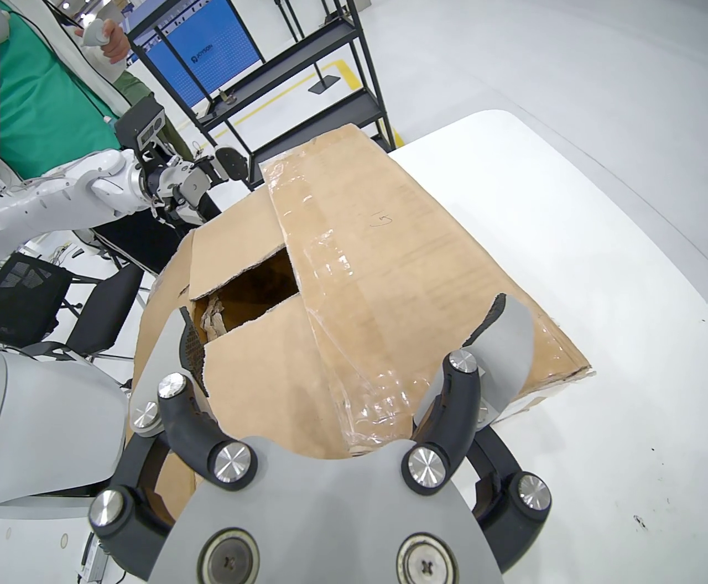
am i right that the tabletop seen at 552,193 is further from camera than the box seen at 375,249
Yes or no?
yes
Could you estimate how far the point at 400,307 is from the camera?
163 mm
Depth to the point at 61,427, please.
354 mm
